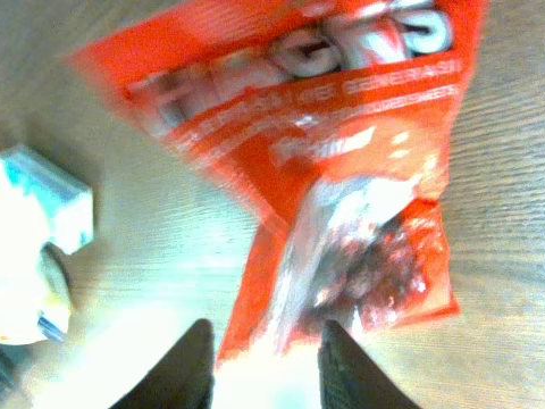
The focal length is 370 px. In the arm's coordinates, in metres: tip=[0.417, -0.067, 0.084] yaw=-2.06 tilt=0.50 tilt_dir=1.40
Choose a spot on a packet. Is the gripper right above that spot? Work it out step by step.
Packet: pixel (299, 94)
Where the gripper would land: (316, 253)
Offset right in the picture ≈ -0.017 m
Offset up in the picture ≈ 0.045 m
Picture right, in the arm's axes = (cos(yaw), sin(yaw)) = (cos(-2.06), sin(-2.06)) = (-0.470, -0.883)
Picture up, in the arm's axes = (-sin(yaw), cos(yaw)) = (0.883, -0.470)
Move = offset right × picture right + offset up × picture up = -0.017 × (-0.470, -0.883) + 0.045 × (0.883, -0.470) = (0.048, -0.006) m
Target = tip + move = (0.417, -0.067) + (0.048, -0.006) = (0.465, -0.073) m
Length of the move = √(0.048² + (-0.006)²) = 0.048 m
Lined up (within 0.02 m)? 0.048 ≥ 0.02, so no
